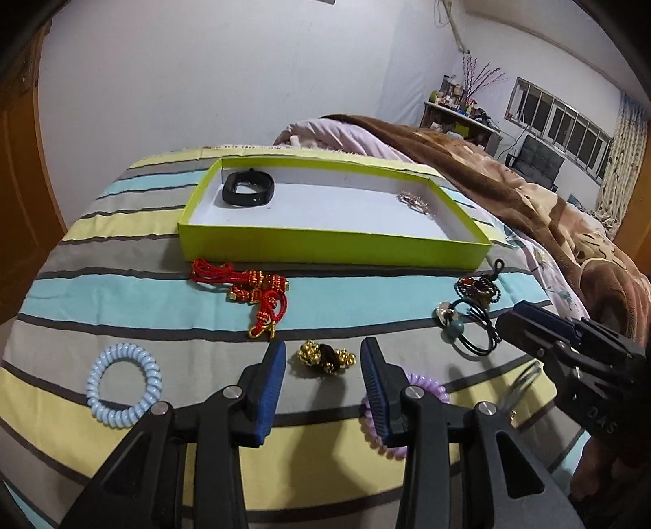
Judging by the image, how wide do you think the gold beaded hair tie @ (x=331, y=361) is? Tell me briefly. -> I'd put it at 1.4 centimeters.
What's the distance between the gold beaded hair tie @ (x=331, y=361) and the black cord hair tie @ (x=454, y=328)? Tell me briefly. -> Best guess: 9.7 centimeters.
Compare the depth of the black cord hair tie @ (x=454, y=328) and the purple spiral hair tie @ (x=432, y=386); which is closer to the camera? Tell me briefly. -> The purple spiral hair tie.
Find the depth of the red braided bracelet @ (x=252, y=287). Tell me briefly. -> 15.9 centimeters, roughly.
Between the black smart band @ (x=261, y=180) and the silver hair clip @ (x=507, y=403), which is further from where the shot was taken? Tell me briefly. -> I'd go with the black smart band.
